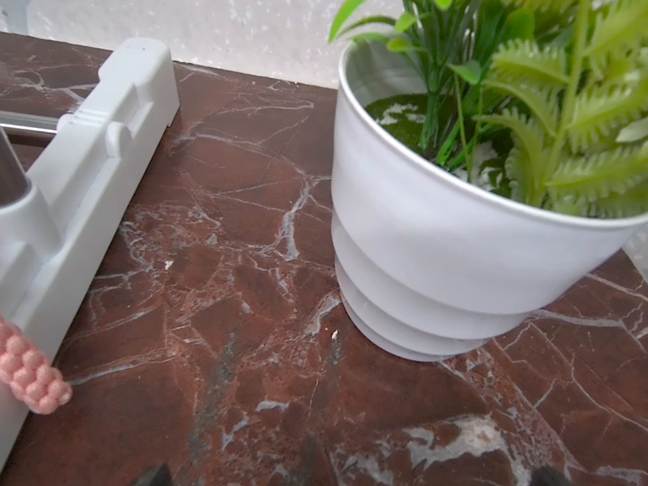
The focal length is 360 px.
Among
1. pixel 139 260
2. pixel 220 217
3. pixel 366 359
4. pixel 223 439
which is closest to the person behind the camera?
pixel 223 439

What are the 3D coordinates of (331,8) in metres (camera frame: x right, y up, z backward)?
(0.010, 0.219, -0.386)

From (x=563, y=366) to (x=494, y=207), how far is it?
0.530 feet

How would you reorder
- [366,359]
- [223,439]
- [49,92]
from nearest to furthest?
[223,439] → [366,359] → [49,92]

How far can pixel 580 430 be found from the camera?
0.580 ft

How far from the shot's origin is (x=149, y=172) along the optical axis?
0.865 feet

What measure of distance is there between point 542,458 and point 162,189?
269 millimetres

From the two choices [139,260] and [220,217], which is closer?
[139,260]

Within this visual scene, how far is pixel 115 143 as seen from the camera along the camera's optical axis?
21.9 cm

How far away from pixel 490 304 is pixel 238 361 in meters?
0.12

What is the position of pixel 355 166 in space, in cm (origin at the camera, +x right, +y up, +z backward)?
(1.1, 2.5, -13.0)

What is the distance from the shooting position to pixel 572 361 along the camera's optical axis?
8.10 inches

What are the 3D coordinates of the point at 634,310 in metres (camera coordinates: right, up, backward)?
(0.223, -0.045, -0.242)

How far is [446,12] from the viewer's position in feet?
0.36

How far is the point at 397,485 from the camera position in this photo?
0.491 ft

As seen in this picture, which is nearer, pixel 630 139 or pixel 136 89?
pixel 630 139

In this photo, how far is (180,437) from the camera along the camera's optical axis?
153mm

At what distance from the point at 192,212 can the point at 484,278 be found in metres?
0.19

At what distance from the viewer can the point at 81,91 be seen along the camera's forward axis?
31.6cm

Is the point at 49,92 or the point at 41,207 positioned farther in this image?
the point at 49,92

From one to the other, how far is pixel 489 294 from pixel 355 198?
0.194 ft

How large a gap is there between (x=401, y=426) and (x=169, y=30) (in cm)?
41.2

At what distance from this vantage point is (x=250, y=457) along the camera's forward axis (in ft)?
0.49
